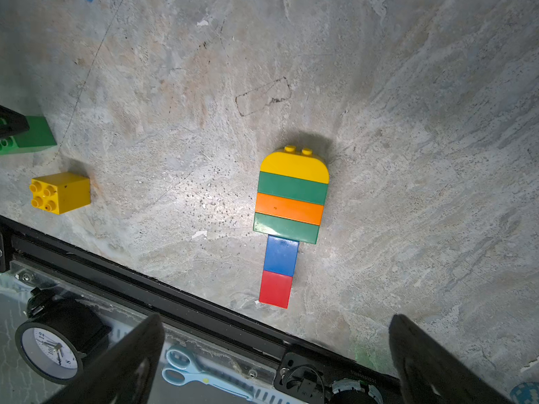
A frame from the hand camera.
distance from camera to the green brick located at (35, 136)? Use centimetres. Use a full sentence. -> The estimated depth of the green brick located at (35, 136) from the camera is 25.6 cm.
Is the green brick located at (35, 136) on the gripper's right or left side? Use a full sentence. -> Compared with the jaws, the green brick located at (35, 136) is off to the left.
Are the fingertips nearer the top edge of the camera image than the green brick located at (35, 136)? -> No.
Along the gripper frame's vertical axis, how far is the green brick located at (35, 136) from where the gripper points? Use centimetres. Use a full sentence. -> In the gripper's frame, the green brick located at (35, 136)'s up/down displacement from the approach line is 3.2 cm up.
